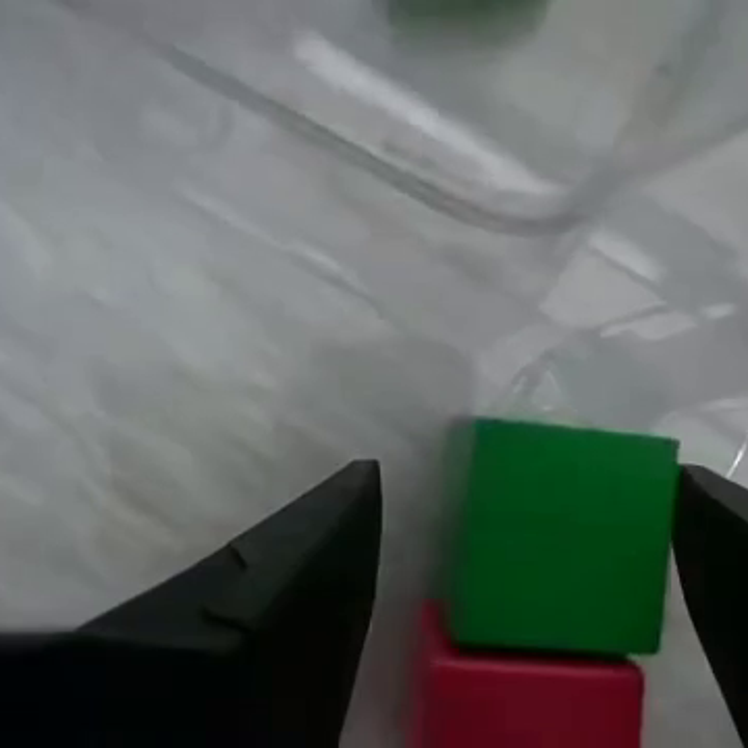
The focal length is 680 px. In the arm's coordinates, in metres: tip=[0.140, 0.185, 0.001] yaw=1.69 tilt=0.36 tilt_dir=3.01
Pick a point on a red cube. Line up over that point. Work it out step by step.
Red cube: pixel (501, 699)
Spot straight below the gripper: (536, 490)
Offset right in the image ≈ -0.008 m
Offset up in the image ≈ -0.024 m
Image right, in the arm's axes = (cos(yaw), sin(yaw)) = (cos(1.69), sin(1.69)) = (-0.119, 0.993)
Image up, in the arm's axes = (-sin(yaw), cos(yaw)) = (-0.993, -0.119)
Move = offset right * image right + offset up * image up = -0.008 * (-0.119, 0.993) + (-0.024) * (-0.993, -0.119) = (0.025, -0.005) m
Target = tip + move = (0.140, 0.185) + (0.025, -0.005) = (0.165, 0.180) m
Distance to move = sqrt(0.025^2 + (-0.005)^2) = 0.025 m
Lined up before the move (within 0.02 m)? 0.025 >= 0.02, so no
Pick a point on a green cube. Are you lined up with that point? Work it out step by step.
Green cube: pixel (562, 541)
Spot straight below the gripper: (536, 490)
Offset right in the image ≈ 0.001 m
Offset up in the image ≈ -0.004 m
Image right, in the arm's axes = (cos(yaw), sin(yaw)) = (cos(1.69), sin(1.69)) = (-0.119, 0.993)
Image up, in the arm's axes = (-sin(yaw), cos(yaw)) = (-0.993, -0.119)
Move = offset right * image right + offset up * image up = 0.001 * (-0.119, 0.993) + (-0.004) * (-0.993, -0.119) = (0.004, 0.001) m
Target = tip + move = (0.140, 0.185) + (0.004, 0.001) = (0.144, 0.186) m
Distance to move = sqrt(0.004^2 + 0.001^2) = 0.004 m
Lined up (within 0.02 m)? 0.004 < 0.02, so yes
